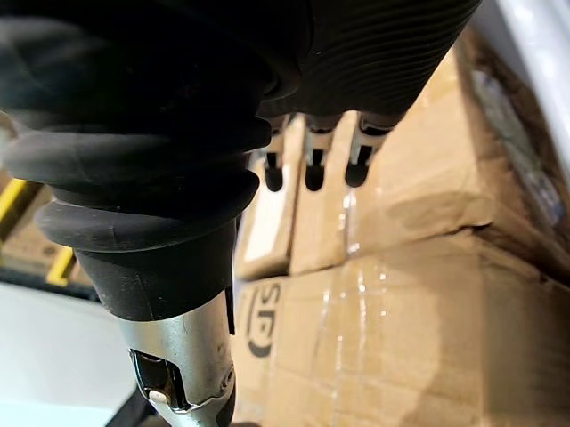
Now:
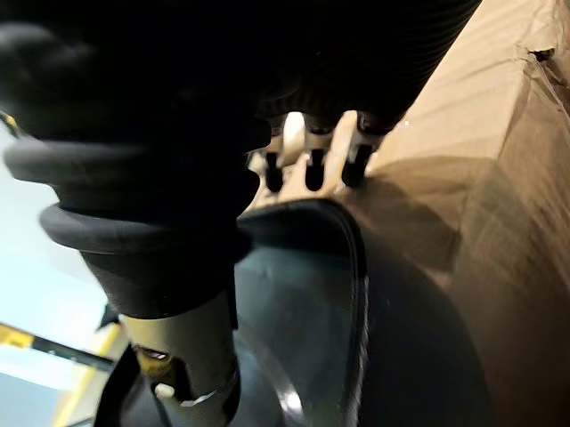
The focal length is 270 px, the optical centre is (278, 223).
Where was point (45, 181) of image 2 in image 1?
on the gripper
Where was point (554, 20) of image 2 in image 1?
[479, 176]
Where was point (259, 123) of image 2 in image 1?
on the gripper
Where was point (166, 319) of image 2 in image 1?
on the gripper
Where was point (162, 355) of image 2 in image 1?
on the gripper
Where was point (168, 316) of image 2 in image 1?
on the gripper
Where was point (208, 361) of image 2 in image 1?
on the gripper
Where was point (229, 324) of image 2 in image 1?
on the gripper
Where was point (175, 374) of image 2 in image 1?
on the gripper
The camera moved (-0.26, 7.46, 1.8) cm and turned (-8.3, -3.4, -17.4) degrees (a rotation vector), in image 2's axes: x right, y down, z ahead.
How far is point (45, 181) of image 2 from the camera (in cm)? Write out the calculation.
In image 1: it moves with the camera, so can't triangulate
Depth ~ 5.3 cm
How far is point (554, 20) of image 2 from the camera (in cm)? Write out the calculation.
In image 1: (479, 176)
Lens distortion: too large to triangulate
Depth ~ 10.8 cm
